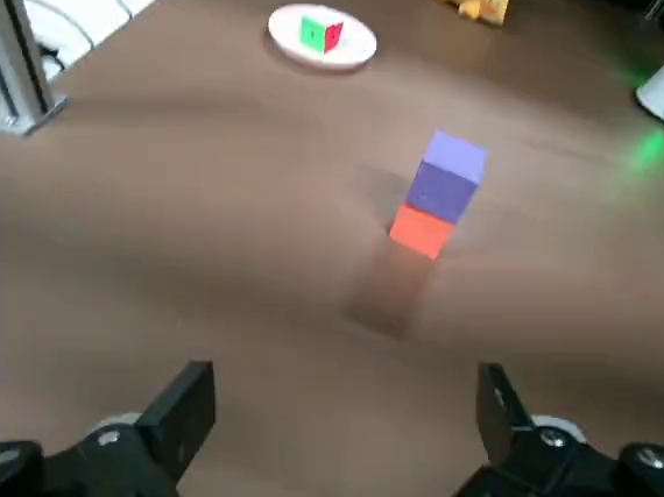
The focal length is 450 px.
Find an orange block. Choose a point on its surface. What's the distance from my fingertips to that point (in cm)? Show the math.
Where the fingertips would meet: pixel (349, 370), depth ~ 15.6 cm
Orange block: pixel (416, 229), depth ~ 50.2 cm
Forward = object depth - fingertip depth = 50.2 - 15.6 = 34.6 cm
Right of the fingertips ~ 5.6 cm
Down from the fingertips ~ -4.4 cm
Distance = sqrt(forward**2 + right**2 + down**2) = sqrt(34.6**2 + 5.6**2 + (-4.4)**2) = 35.3 cm
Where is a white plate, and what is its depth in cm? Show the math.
Location: (357, 45)
Edge pixels: (268, 21), (375, 50)
Size in the image = sqrt((375 - 268)**2 + (50 - 21)**2) = 111 px
Actual size ~ 18.2 cm
Depth = focal length * actual size / size in the image = 450 * 18.2 / 111 = 73.8 cm
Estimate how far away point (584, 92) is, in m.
0.924
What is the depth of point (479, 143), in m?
0.701
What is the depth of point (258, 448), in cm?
34.5
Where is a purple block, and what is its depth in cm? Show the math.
Location: (439, 193)
Edge pixels: (414, 181), (466, 204)
Size in the image = sqrt((466 - 414)**2 + (204 - 181)**2) = 57 px
Actual size ~ 5.7 cm
Depth = focal length * actual size / size in the image = 450 * 5.7 / 57 = 45.0 cm
